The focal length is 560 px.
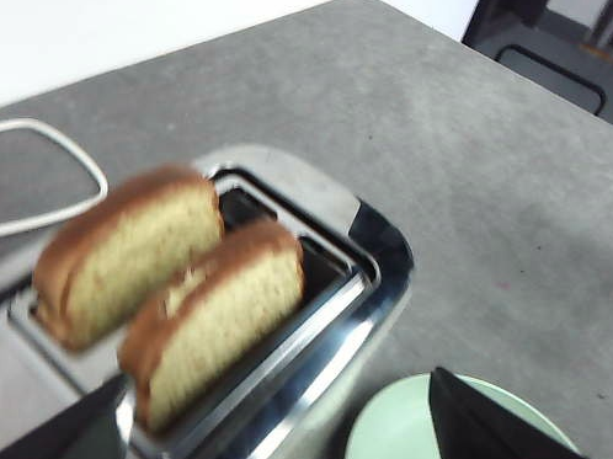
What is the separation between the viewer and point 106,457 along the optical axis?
104mm

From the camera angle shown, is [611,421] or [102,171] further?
[102,171]

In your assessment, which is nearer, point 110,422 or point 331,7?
point 110,422

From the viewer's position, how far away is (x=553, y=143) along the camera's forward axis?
0.84m

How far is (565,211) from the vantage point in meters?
0.72

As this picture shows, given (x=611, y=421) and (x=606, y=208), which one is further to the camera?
(x=606, y=208)

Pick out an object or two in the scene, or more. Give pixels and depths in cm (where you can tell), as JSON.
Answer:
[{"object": "white cord", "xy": [5, 228]}, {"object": "bread", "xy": [216, 314], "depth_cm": 23.3}]

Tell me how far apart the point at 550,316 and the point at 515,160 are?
27.6cm

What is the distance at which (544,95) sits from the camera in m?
0.95

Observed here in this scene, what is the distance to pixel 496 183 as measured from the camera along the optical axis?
73.7 centimetres

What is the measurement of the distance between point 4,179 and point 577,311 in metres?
0.60

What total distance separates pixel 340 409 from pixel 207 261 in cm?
26.7

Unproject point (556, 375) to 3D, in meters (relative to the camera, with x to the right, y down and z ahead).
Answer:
(0.234, 0.137, 0.530)

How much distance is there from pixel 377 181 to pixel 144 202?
0.47m

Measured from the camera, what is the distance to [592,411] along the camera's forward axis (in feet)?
1.67

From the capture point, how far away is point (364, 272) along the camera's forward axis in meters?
0.31

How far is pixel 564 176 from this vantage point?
2.570ft

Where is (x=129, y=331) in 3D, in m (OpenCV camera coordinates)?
(-0.071, 0.041, 0.221)
